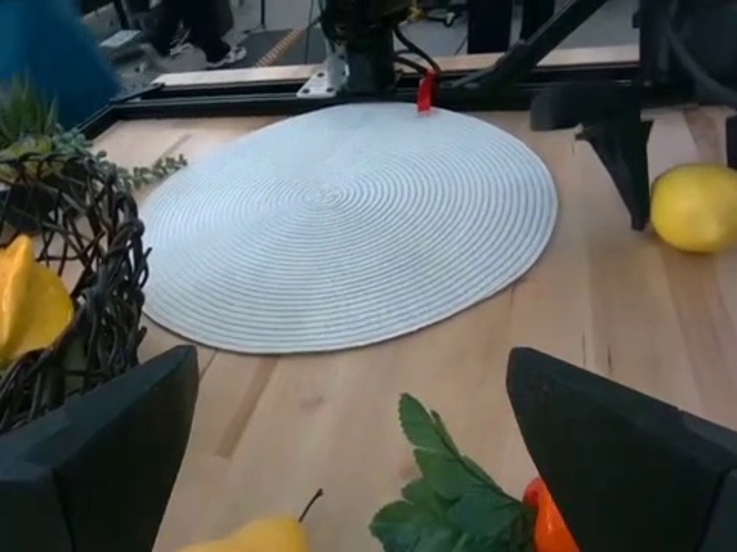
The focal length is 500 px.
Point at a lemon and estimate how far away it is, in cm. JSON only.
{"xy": [703, 207], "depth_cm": 30.8}
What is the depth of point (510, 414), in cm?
27.7
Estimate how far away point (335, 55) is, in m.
0.58
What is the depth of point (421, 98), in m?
0.55
